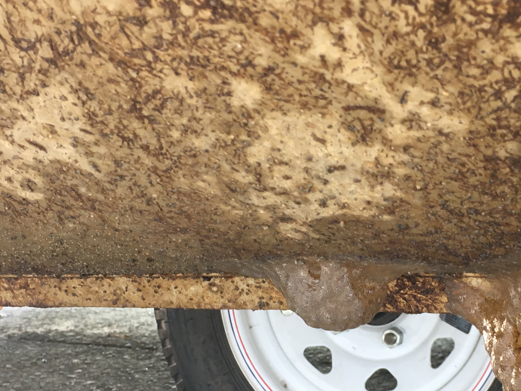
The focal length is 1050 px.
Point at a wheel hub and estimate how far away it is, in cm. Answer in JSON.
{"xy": [362, 375], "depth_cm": 154.9}
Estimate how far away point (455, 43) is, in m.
0.806
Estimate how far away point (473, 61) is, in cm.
81.4
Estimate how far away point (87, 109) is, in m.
0.917
